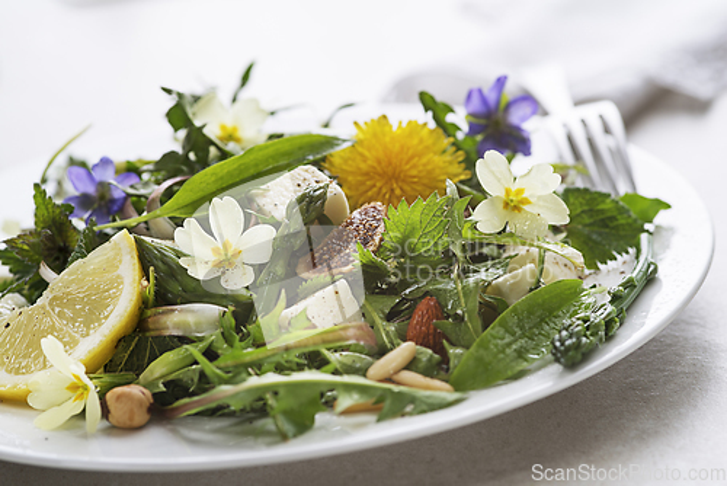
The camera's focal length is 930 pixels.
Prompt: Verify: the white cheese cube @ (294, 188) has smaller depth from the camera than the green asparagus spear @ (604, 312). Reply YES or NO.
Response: NO

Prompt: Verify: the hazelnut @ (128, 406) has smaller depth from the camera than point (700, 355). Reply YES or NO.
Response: YES

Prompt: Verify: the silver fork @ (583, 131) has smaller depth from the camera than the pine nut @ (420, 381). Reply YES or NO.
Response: NO

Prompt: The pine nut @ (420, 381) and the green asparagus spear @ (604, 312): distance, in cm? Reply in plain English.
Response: A straight line from the pine nut @ (420, 381) to the green asparagus spear @ (604, 312) would be 6.4 centimeters long.

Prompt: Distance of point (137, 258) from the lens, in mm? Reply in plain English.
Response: The depth of point (137, 258) is 320 millimeters.

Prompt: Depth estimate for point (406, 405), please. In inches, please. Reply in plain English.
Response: Point (406, 405) lies at roughly 10.6 inches from the camera.

